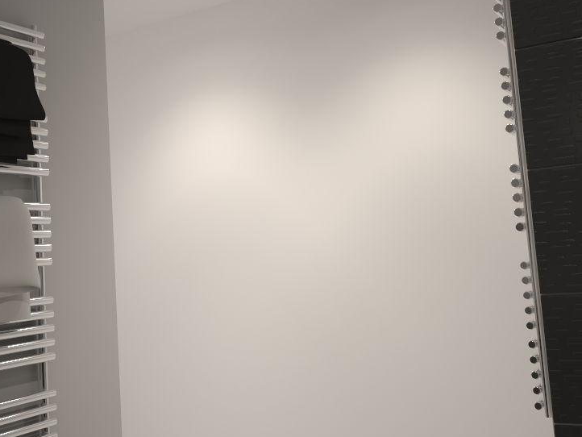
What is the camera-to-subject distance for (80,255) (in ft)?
6.53

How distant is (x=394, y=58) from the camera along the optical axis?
3.04 meters

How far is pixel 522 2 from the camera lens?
1.59 metres

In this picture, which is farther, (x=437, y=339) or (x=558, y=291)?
(x=437, y=339)

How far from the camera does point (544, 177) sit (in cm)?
157

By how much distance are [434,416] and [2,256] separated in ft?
6.31

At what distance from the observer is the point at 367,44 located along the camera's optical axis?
311 centimetres

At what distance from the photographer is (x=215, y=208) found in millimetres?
3539

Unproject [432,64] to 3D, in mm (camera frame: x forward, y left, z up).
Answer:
(2955, -596, 650)

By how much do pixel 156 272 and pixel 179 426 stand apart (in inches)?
30.5

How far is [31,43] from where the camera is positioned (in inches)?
72.8

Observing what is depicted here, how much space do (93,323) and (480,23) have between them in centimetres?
190

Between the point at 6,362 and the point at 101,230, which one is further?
the point at 101,230

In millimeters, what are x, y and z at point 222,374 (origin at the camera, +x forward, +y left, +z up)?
(3506, 329, -747)

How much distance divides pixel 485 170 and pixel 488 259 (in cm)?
36

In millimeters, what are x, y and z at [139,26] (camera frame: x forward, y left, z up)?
(3806, 805, 1025)

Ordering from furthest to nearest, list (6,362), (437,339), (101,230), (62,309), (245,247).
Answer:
(245,247), (437,339), (101,230), (62,309), (6,362)

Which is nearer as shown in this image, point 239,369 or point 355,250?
point 355,250

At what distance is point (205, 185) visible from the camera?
3572mm

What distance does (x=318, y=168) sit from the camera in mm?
3237

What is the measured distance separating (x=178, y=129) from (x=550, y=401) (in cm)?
254

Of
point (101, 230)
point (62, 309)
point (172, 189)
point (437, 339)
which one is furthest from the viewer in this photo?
point (172, 189)

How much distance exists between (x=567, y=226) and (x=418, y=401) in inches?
63.7
